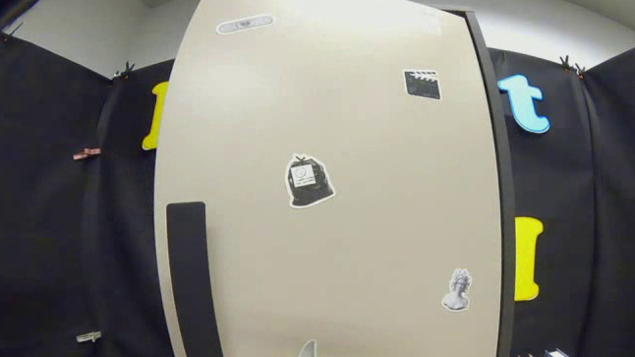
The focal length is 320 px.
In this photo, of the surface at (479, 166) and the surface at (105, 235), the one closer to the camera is the surface at (479, 166).
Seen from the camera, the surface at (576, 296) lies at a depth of 78.5 cm.
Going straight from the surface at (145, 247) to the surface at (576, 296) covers 145.9 cm.
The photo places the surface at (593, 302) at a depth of 74.8 cm.
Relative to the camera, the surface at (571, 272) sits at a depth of 81.0 cm.
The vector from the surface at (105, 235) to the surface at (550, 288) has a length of 147.9 cm.
